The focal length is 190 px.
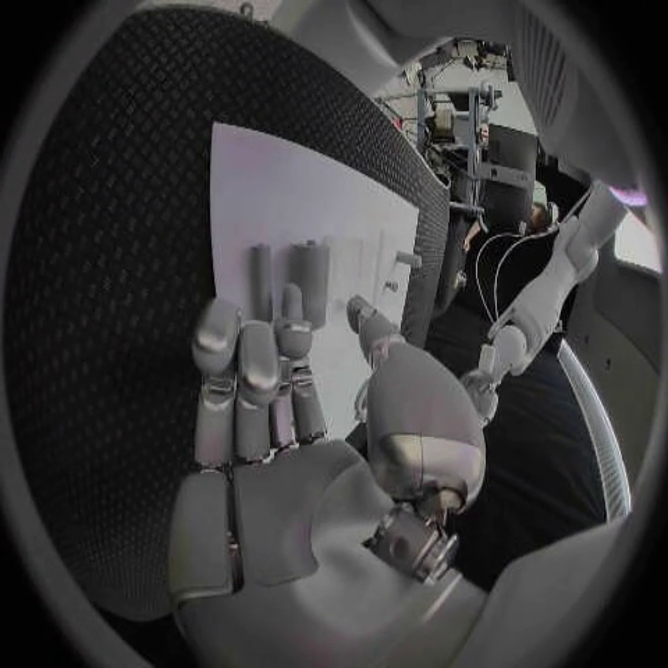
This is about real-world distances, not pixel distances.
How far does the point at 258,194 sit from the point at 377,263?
19.2 centimetres

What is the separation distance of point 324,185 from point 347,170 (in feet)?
0.129

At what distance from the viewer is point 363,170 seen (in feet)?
0.646

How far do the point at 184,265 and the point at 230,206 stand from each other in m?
0.046

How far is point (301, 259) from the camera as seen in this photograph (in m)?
0.148

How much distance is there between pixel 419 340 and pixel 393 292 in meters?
0.408

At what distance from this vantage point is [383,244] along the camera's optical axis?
26.5cm

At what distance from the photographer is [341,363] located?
27.2cm

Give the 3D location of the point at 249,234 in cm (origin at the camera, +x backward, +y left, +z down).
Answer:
(-12.8, 6.1, -6.1)

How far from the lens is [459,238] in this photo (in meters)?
1.203

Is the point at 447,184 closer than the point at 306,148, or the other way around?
the point at 306,148

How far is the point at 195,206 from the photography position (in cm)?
9.4

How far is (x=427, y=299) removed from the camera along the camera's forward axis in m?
0.606

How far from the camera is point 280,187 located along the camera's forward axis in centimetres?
13.3

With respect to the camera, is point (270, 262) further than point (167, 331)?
Yes

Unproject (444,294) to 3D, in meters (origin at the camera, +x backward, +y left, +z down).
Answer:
(-1.307, -0.913, -0.250)

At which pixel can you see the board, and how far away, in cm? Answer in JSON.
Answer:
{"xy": [279, 183], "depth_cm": 13.1}

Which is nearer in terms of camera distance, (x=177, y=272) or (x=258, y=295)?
(x=177, y=272)
